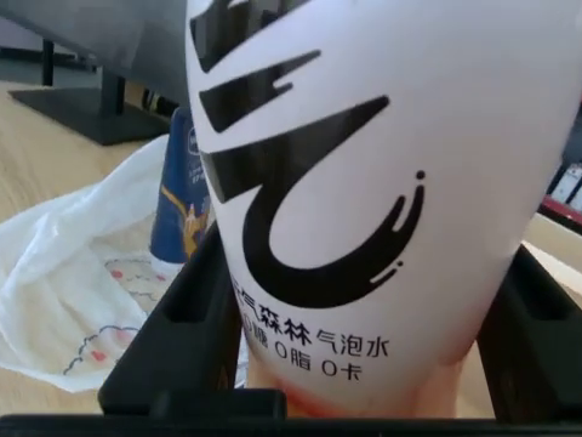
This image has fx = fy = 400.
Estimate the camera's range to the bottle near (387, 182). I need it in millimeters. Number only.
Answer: 57
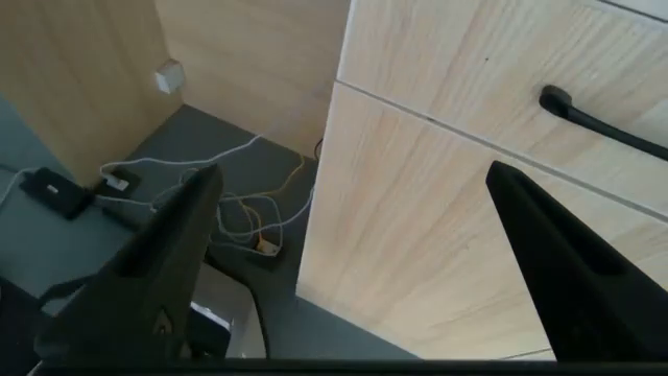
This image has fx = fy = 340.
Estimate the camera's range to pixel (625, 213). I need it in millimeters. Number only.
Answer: 343
